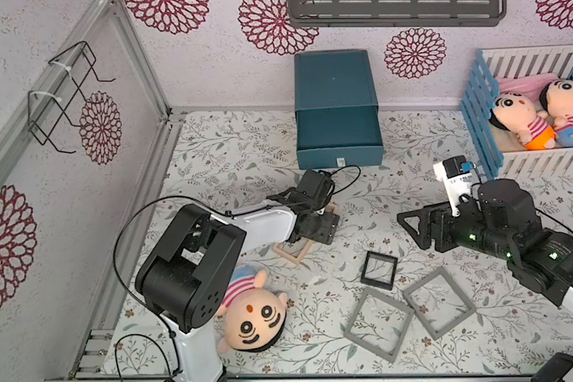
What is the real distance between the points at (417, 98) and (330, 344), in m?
0.742
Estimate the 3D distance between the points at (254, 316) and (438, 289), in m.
0.388
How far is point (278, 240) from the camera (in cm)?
68.0
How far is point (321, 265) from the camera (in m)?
0.933
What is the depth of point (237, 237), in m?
0.516
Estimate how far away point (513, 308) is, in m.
0.869
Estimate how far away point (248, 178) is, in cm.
108.7
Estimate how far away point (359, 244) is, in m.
0.966
